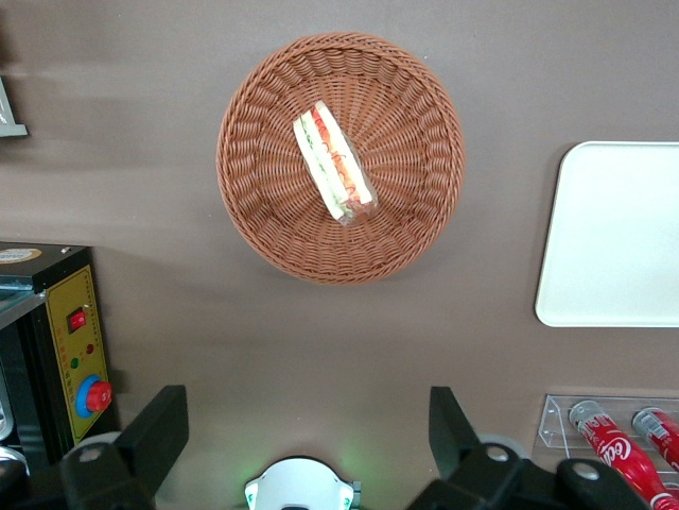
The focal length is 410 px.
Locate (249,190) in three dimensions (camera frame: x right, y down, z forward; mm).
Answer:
(-118, -89, 526)

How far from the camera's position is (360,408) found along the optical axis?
66.6cm

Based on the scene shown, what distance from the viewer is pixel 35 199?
0.55 m

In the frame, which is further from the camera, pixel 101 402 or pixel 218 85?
pixel 101 402

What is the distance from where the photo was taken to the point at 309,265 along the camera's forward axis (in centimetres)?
54.1

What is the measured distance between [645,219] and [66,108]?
778 mm

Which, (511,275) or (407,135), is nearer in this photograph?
(407,135)

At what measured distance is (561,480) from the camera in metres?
0.10

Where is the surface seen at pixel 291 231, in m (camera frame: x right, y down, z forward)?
(-0.069, -0.040, 0.556)

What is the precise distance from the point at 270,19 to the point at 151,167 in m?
0.24

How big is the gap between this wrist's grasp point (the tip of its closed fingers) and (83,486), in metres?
0.09

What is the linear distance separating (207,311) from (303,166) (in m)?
0.26

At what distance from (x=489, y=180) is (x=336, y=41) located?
0.26 m

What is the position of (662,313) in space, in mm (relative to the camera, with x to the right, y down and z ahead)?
(477, 80, 610)

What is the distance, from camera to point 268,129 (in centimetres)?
51.3

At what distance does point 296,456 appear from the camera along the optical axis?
702mm

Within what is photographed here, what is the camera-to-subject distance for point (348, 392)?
25.83 inches

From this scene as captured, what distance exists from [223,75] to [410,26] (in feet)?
0.77

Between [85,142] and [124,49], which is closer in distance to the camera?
[124,49]

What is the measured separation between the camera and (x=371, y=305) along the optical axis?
606mm

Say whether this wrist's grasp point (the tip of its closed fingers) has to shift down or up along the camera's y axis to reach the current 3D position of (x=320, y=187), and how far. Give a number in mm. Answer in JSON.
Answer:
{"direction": "up", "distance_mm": 130}

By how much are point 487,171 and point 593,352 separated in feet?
1.11

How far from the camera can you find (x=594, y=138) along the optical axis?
529 mm

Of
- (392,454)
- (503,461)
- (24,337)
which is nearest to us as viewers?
(503,461)

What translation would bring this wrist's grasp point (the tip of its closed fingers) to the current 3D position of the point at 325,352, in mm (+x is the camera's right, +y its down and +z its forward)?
(-14, 88, 468)

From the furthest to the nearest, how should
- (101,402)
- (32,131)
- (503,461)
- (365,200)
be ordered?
(101,402) > (32,131) > (365,200) > (503,461)

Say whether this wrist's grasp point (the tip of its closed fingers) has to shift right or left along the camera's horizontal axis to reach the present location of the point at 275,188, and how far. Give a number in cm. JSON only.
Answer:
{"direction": "left", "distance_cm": 7.6}
